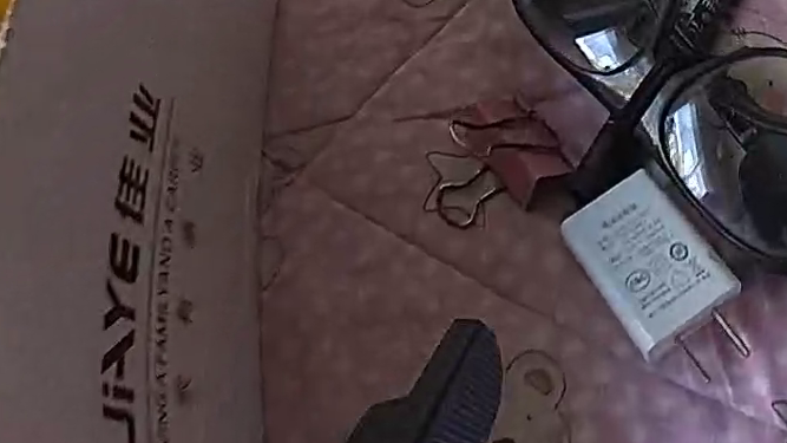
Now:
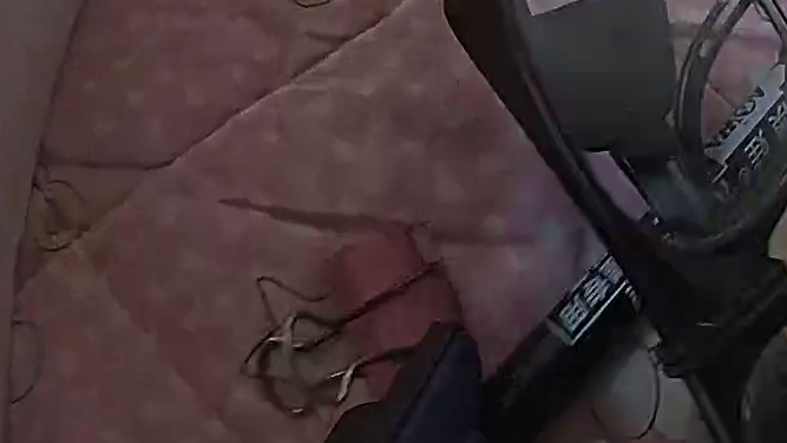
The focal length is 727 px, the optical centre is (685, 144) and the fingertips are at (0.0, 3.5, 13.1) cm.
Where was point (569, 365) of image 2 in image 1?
[620, 140]
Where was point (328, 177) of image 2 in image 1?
[457, 89]
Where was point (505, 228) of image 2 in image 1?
[569, 85]
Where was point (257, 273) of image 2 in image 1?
[425, 151]
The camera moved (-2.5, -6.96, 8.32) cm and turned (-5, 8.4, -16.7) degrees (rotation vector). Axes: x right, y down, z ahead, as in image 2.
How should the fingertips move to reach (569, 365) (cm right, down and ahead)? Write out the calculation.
In image 1: (620, 140)
Lens distortion: small
Corrected for the turn = (620, 140) rotated by (5, -8.4, 16.7) degrees = (525, 41)
Shift in y = 41 - 365 = -324 px
Pixels from centre = 41 - 144 = -103 px
Depth = (focal length · move down - pixels from centre · move ahead) / shift = (727 · (-6.96) - (-103) · 8.32) / (-324) = (-5059.92 - (-856.96)) / (-324) = -4202.96 / (-324) = 13.0 cm
Right of the camera ≈ -2.2 cm
Down from the camera ≈ 4.1 cm
Offset = (right, down, depth) - fingertips = (-2.2, 4.1, 13.0) - (0.0, 3.5, 13.1) = (-2.2, 0.6, -0.1) cm
Between the fingers? maybe
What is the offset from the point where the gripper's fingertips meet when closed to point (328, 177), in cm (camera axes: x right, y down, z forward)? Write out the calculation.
In image 1: (457, 89)
Lens distortion: significant, but it mostly cancels in the depth
Corrected for the turn = (457, 89) rotated by (5, -8.4, 16.7) degrees = (368, -64)
Shift in y = -64 - 177 = -241 px
Pixels from centre = -64 - 144 = -208 px
Depth = (focal length · move down - pixels from centre · move ahead) / shift = (727 · (-6.96) - (-208) · 8.32) / (-241) = (-5059.92 - (-1730.56)) / (-241) = -3329.36 / (-241) = 13.8 cm
Right of the camera ≈ -7.4 cm
Down from the camera ≈ 0.7 cm
Offset = (right, down, depth) - fingertips = (-7.4, 0.7, 13.8) - (0.0, 3.5, 13.1) = (-7.4, -2.8, 0.7) cm
Between the fingers? no
